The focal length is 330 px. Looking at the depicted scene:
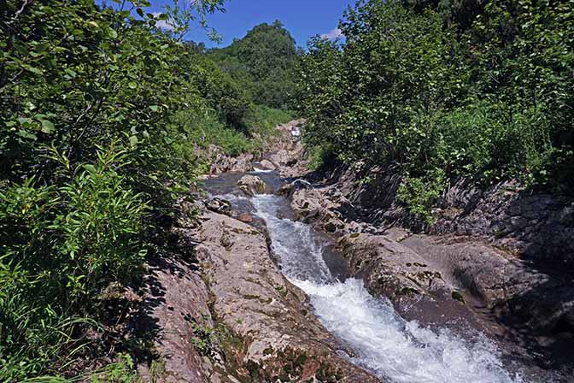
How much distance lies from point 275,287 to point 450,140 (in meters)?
6.59

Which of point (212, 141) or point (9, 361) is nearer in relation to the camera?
point (9, 361)

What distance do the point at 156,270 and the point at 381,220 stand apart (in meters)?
8.03

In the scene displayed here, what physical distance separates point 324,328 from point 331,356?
4.91ft

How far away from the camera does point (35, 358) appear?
87.4 inches

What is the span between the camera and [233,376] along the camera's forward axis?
4062mm

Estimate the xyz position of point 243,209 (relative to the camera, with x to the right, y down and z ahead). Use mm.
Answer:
(-1654, 704, 12539)

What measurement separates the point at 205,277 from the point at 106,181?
366cm

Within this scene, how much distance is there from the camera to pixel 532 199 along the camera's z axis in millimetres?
6855

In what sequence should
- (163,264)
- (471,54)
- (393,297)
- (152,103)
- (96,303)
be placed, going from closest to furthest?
(96,303)
(152,103)
(163,264)
(393,297)
(471,54)

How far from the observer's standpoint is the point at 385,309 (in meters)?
6.85

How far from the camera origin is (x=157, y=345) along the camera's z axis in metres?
3.36

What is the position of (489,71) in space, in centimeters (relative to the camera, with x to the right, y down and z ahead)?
(646, -384, 1045)

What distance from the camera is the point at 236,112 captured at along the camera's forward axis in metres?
30.1

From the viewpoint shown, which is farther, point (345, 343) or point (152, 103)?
point (345, 343)

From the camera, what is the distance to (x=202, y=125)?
953 inches

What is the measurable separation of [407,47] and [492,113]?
3.50 m

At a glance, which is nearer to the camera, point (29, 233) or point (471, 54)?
point (29, 233)

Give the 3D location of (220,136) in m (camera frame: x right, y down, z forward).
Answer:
(-5.15, -4.29, 25.45)

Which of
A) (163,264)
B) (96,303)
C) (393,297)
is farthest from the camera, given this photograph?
(393,297)

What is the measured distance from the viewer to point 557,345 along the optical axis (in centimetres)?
522

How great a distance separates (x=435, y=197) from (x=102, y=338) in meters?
8.44

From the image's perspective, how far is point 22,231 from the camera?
2469 mm
